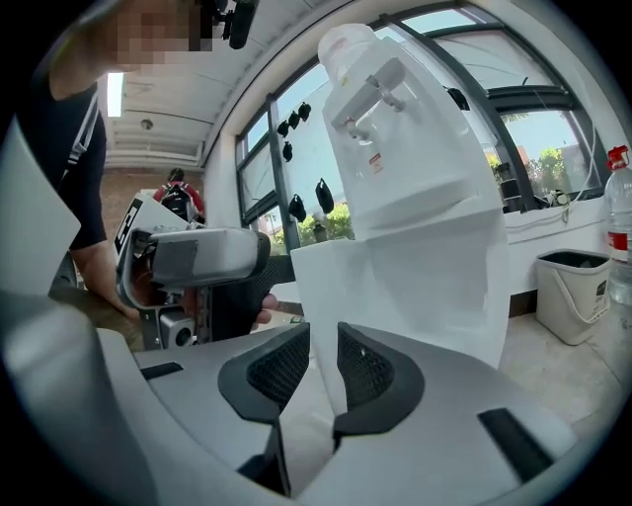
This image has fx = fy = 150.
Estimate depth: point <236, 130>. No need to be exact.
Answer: 181 centimeters.
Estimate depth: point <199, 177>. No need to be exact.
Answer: 233 centimeters.
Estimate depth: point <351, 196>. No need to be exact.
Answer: 36 centimeters.
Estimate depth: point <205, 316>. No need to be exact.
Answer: 12 centimeters.
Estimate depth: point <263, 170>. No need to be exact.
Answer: 156 centimeters.
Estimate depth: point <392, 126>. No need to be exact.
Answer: 24 centimeters.
